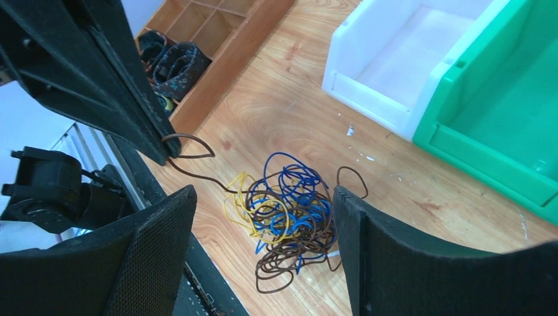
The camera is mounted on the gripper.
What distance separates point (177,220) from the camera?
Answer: About 12 cm
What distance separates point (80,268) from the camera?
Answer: About 6 cm
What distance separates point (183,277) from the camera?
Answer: About 35 cm
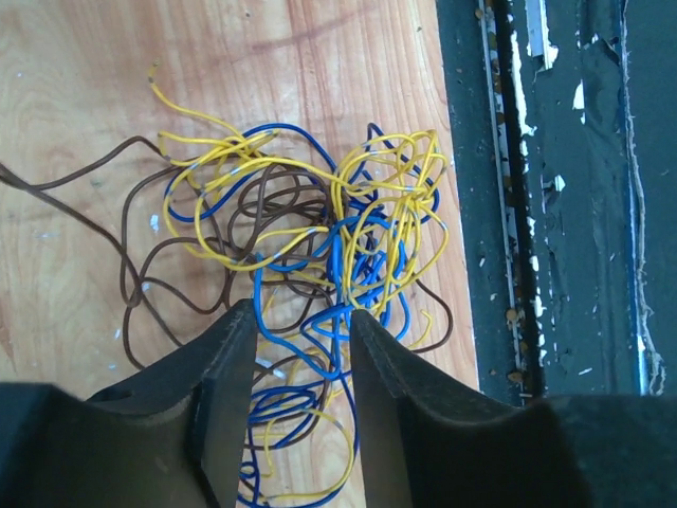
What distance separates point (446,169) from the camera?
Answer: About 22 cm
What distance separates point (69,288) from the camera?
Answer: About 17 cm
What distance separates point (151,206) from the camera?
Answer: About 18 cm
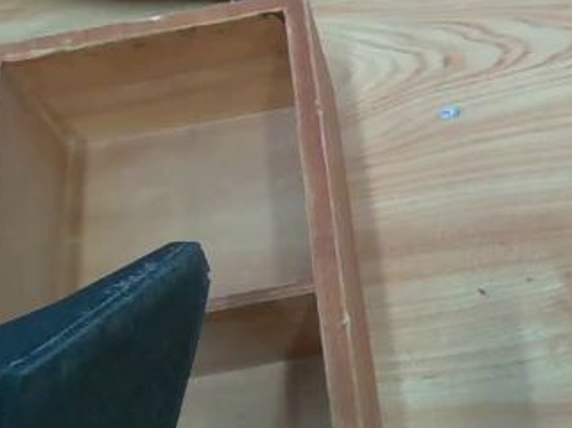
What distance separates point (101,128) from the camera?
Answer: About 26 cm
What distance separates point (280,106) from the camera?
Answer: About 26 cm
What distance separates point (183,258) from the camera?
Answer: About 15 cm
